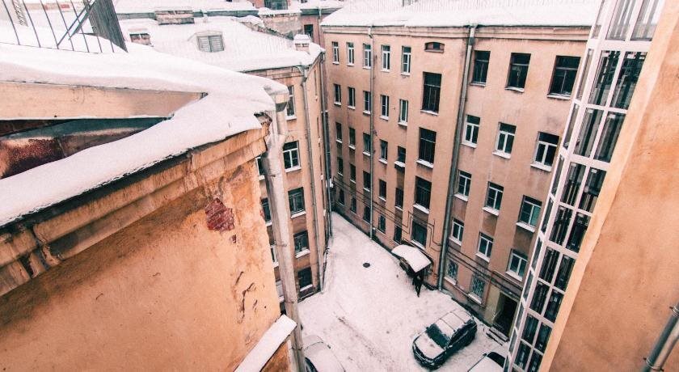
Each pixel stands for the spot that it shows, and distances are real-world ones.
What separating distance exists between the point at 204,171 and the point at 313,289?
18.0 metres

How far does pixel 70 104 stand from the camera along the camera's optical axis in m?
2.32

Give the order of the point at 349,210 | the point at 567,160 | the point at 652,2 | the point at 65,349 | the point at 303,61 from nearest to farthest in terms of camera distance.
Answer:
the point at 65,349
the point at 652,2
the point at 567,160
the point at 303,61
the point at 349,210

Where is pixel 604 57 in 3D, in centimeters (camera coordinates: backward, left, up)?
(-761, -599, 292)

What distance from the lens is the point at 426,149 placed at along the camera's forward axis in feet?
58.2

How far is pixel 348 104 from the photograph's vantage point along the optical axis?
889 inches

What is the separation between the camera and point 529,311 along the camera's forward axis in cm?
1081

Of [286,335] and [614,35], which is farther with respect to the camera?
[614,35]

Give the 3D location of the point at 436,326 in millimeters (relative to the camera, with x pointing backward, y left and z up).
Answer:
(-16406, -4752, -6842)

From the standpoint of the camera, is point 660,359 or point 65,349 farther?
point 660,359

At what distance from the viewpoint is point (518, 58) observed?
42.2 ft

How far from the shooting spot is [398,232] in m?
21.8

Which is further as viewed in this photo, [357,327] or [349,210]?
[349,210]

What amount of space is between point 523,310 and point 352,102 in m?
15.7

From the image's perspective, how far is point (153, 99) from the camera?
279cm

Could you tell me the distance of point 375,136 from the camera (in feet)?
68.4

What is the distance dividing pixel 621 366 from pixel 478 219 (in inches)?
461

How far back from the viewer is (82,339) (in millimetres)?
2332

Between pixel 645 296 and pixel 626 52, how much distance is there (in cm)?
569

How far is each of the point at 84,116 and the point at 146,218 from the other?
84cm

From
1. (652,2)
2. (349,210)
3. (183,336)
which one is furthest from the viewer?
(349,210)

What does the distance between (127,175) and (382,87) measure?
59.7 ft

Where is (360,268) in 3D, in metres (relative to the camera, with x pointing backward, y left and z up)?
(-21.62, -1.33, -5.28)
